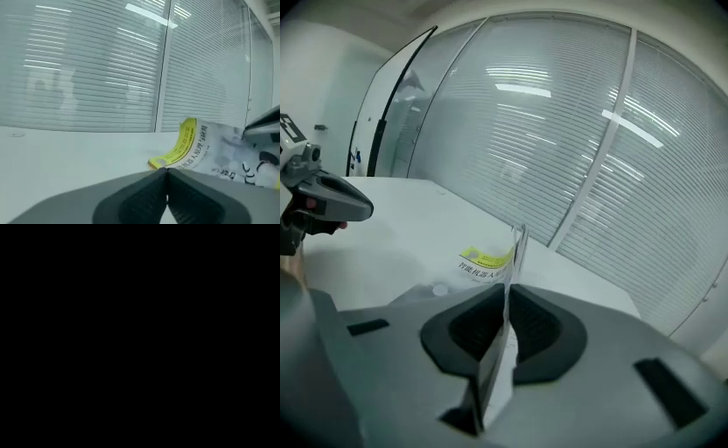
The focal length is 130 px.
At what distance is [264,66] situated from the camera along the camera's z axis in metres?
1.016

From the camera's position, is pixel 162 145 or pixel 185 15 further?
pixel 185 15

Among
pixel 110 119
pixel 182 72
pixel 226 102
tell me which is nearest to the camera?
pixel 110 119

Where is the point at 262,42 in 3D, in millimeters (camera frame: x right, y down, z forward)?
(1371, -795, 952)

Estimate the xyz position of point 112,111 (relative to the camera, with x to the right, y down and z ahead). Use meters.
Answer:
(-0.117, -0.001, 0.556)

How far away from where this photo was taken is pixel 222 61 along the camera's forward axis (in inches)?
28.92

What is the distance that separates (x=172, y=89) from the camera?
63.7cm

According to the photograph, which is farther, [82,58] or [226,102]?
[226,102]

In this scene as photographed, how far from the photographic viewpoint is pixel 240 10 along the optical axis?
29.94 inches

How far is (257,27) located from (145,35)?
142.7cm

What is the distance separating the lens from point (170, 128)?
67.2 centimetres

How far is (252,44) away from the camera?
865 millimetres

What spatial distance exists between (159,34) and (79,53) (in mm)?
379

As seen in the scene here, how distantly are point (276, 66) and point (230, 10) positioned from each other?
48.49 inches

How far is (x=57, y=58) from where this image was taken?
44.3 cm

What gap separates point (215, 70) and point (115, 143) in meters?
0.743

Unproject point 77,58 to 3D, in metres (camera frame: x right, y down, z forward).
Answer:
(-0.250, -0.201, 0.471)

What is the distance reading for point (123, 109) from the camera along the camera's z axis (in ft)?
1.878

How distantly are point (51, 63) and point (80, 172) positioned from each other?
41.4 centimetres

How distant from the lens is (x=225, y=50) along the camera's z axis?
2.411 feet

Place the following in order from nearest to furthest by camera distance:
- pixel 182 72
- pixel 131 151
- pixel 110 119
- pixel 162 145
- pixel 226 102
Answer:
pixel 131 151 → pixel 162 145 → pixel 110 119 → pixel 182 72 → pixel 226 102

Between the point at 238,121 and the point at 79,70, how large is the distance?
1168 millimetres

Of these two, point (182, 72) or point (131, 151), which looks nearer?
point (131, 151)
